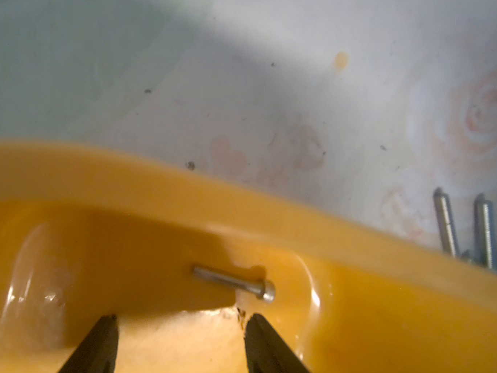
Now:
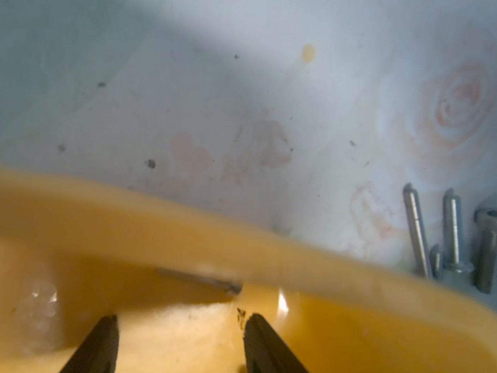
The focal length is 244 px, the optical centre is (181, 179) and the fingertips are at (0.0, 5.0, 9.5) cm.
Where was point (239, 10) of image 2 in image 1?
[277, 20]
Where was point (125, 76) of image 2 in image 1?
[169, 83]
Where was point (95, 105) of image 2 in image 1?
[141, 111]
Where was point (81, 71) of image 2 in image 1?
[129, 79]
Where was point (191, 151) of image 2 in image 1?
[228, 154]
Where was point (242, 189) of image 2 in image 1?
[276, 191]
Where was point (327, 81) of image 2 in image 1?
[359, 87]
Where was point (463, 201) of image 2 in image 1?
[494, 206]
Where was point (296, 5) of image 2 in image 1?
[330, 16]
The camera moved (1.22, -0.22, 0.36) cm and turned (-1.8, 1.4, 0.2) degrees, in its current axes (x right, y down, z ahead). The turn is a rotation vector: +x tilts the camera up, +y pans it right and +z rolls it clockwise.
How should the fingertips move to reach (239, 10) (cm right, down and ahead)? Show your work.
In image 1: (277, 20)
Lens distortion: small
Corrected for the turn = (277, 20) rotated by (1.8, -1.4, -0.2) degrees = (272, 10)
Parallax in x = 272 − 239 = 33 px
Pixels from centre = 272 − 181 = 91 px
Depth = (focal length × move right − pixels from centre × move ahead) ÷ parallax = (244 × 1.22 − 91 × 0.36) ÷ 33 = (297.68 − 32.76) ÷ 33 = 264.92 ÷ 33 = 8.0 cm
Right of the camera ≈ 1.9 cm
Down from the camera ≈ -5.2 cm
From the fingertips = (right, down, depth) − fingertips = (1.9, -5.2, 8.0) − (0.0, 5.0, 9.5) = (1.9, -10.2, -1.5) cm
Between the fingers? no
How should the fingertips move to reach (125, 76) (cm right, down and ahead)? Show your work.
In image 1: (169, 83)
Lens distortion: small
Corrected for the turn = (169, 83) rotated by (1.8, -1.4, -0.2) degrees = (162, 74)
Parallax in x = 162 − 125 = 37 px
Pixels from centre = 162 − 181 = -19 px
Depth = (focal length × move right − pixels from centre × move ahead) ÷ parallax = (244 × 1.22 − (-19) × 0.36) ÷ 37 = (297.68 − (-6.84)) ÷ 37 = 304.52 ÷ 37 = 8.2 cm
Right of the camera ≈ -1.9 cm
Down from the camera ≈ -3.3 cm
From the fingertips = (right, down, depth) − fingertips = (-1.9, -3.3, 8.2) − (0.0, 5.0, 9.5) = (-1.9, -8.3, -1.3) cm
Between the fingers? no
